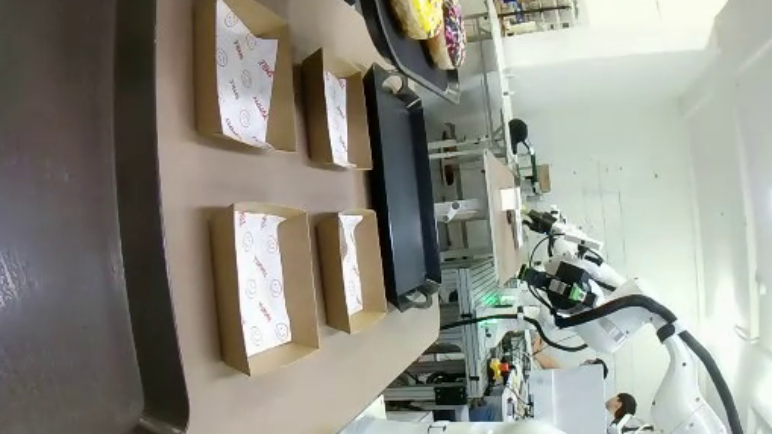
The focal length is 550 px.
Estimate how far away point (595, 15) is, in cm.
393.2
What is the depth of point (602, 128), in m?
4.356
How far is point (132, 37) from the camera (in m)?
0.321
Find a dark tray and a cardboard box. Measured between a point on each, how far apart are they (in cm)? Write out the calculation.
Dark tray: pixel (61, 375), depth ≈ 27.3 cm
Cardboard box: pixel (320, 62), depth ≈ 59.5 cm
Difference across the image ≈ 32.4 cm
Depth difference = 59.5 - 27.3 = 32.2 cm
Total distance = √(difference across the image² + depth difference²) = √(32.4² + 32.2²) = 45.7 cm
